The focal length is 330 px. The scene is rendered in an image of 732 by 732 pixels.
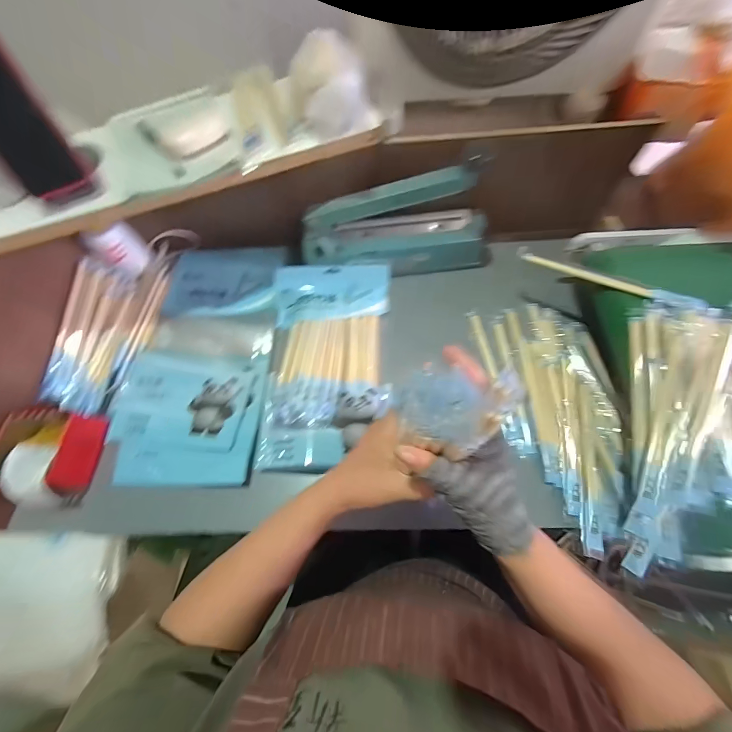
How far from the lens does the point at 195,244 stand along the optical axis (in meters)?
0.639

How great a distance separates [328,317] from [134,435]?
32.7cm

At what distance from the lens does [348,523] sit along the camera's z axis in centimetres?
42.8

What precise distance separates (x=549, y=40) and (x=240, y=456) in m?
0.692

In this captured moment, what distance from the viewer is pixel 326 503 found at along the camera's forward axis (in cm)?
31.2

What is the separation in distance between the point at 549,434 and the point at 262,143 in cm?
54.3

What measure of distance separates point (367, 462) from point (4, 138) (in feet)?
1.785

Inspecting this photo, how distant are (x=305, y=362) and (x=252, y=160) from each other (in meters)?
0.273

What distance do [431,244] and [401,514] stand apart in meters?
0.423

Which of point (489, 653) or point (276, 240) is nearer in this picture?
point (489, 653)

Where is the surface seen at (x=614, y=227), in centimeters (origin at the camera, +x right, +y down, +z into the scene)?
(42.2, -23.5, 55.4)

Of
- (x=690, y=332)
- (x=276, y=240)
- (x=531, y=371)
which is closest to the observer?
(x=690, y=332)

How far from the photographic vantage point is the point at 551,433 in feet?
1.393

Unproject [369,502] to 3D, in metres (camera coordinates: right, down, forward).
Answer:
(0.003, 0.128, 0.306)

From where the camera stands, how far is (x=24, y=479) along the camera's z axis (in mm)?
423

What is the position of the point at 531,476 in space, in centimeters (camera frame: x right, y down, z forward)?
(21.2, 14.2, 41.8)

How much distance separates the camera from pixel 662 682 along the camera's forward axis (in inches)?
8.82

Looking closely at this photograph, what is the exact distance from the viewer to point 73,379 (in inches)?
19.68

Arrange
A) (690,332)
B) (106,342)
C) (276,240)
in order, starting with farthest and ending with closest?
1. (276,240)
2. (106,342)
3. (690,332)

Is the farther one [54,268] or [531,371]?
[54,268]

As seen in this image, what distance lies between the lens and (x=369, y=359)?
19.17 inches

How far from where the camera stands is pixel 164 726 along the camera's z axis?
22.8 cm

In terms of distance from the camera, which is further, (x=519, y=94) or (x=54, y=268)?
(x=54, y=268)
